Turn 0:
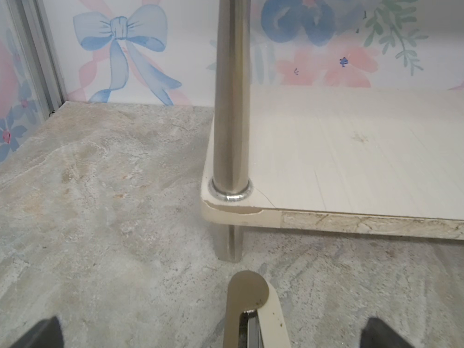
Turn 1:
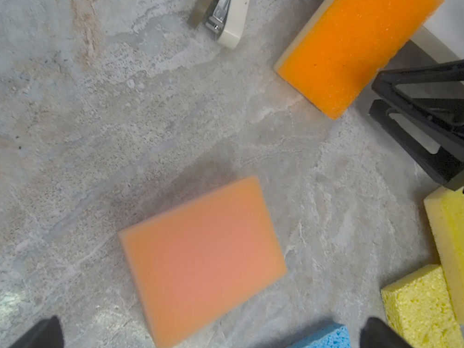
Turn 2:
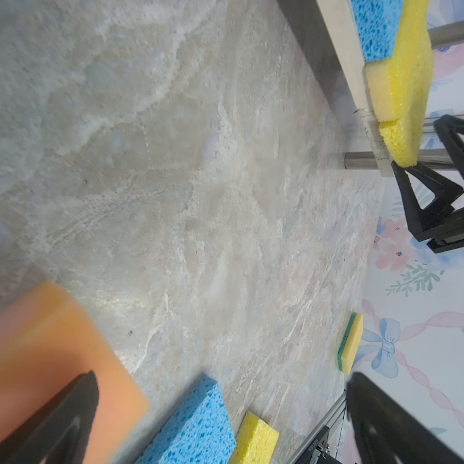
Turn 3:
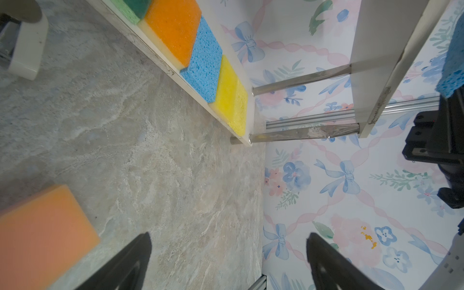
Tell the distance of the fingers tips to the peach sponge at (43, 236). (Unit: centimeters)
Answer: 17.1 cm
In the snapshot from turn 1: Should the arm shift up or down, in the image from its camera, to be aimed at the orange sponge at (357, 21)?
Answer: up
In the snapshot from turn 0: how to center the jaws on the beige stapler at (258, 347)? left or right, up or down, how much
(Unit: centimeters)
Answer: right 2.9 cm / down 8.2 cm
